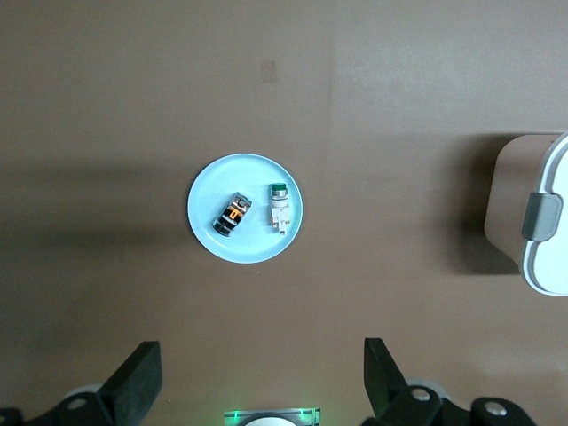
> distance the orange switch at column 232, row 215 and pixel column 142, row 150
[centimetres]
Roughly 17.2 centimeters.
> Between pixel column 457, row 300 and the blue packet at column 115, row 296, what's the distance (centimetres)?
No blue packet in view, so I can't say.
